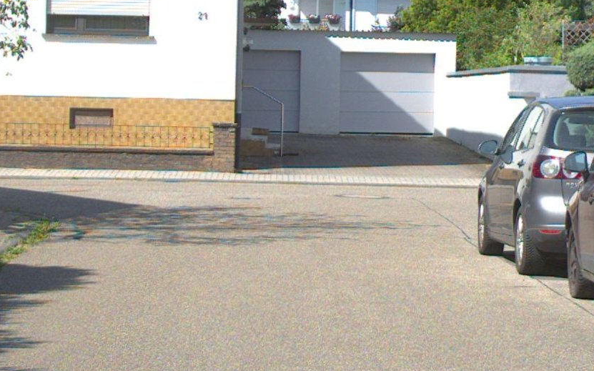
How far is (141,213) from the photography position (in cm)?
2906

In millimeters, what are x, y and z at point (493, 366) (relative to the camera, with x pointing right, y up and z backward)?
(1113, -1016, -13873)

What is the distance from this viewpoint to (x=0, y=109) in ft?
145

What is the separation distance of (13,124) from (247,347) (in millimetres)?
30019

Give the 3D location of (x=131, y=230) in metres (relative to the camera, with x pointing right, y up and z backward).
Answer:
(-1.77, -0.48, -26.31)

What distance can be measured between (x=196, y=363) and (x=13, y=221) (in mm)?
13333

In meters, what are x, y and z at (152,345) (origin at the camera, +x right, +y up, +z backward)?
(-0.86, -0.95, -14.66)

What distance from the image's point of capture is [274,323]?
16149 millimetres

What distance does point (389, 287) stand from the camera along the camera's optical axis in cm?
1893

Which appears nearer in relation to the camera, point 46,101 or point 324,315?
point 324,315

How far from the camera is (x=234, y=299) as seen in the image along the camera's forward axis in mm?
17919

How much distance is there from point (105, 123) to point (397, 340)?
29473 mm

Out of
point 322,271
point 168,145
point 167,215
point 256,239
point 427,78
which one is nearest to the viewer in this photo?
point 322,271

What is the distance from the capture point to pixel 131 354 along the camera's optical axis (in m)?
14.2

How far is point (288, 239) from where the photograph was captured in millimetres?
25035

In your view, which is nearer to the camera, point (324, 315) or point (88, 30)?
point (324, 315)

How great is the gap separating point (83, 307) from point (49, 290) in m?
1.25

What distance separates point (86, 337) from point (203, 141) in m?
29.2

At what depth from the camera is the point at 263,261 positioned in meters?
21.8

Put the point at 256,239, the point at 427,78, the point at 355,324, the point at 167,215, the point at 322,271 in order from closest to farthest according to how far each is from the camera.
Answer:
the point at 355,324 < the point at 322,271 < the point at 256,239 < the point at 167,215 < the point at 427,78

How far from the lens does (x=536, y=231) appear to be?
21.7 meters

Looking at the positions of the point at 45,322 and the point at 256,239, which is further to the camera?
the point at 256,239

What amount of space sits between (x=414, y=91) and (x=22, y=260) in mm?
42449
